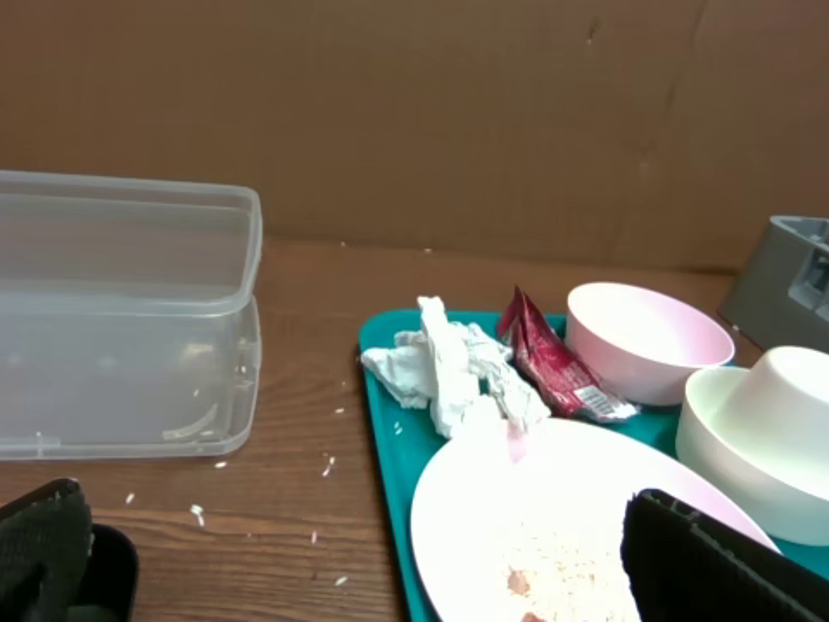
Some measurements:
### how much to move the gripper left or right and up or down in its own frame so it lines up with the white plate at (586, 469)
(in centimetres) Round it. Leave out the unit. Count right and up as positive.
+13, -15

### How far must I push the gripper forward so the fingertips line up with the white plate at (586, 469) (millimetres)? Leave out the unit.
179

